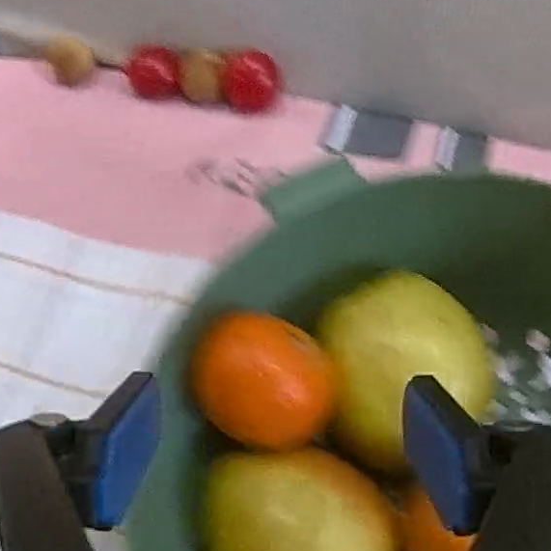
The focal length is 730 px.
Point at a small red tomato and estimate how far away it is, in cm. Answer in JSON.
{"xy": [249, 80], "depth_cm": 33.7}
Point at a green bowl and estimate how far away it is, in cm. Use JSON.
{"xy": [528, 254], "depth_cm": 22.1}
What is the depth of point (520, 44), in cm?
30.2
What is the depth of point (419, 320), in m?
0.22
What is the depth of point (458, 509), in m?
0.09
